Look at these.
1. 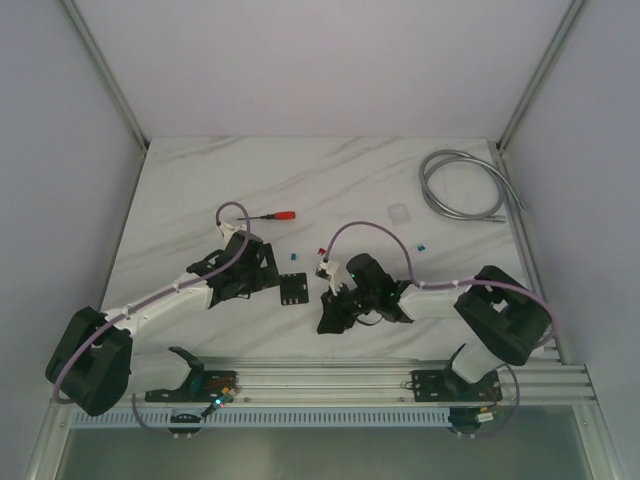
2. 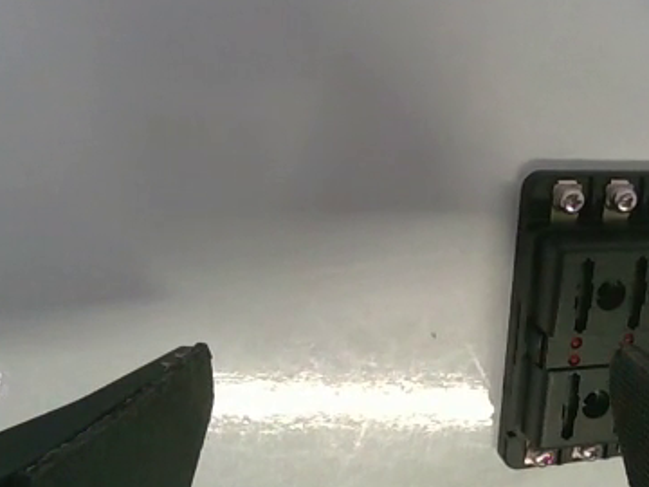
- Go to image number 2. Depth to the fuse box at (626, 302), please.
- about 17.0 cm
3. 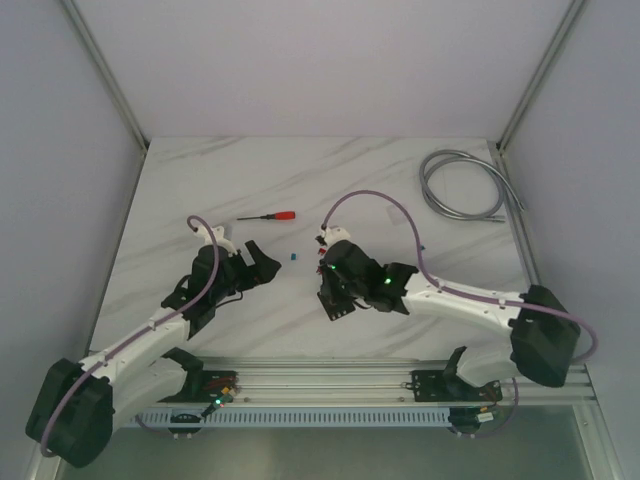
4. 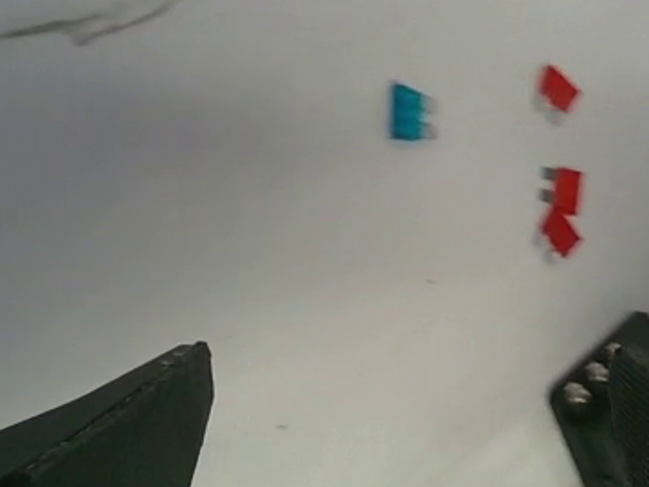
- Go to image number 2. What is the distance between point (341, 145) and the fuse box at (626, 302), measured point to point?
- about 8.1 cm
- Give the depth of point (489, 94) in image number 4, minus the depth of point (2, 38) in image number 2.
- 11.5 cm
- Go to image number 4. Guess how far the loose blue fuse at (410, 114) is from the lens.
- about 24.7 cm
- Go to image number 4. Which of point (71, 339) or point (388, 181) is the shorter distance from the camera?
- point (71, 339)
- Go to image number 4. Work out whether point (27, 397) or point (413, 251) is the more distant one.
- point (413, 251)
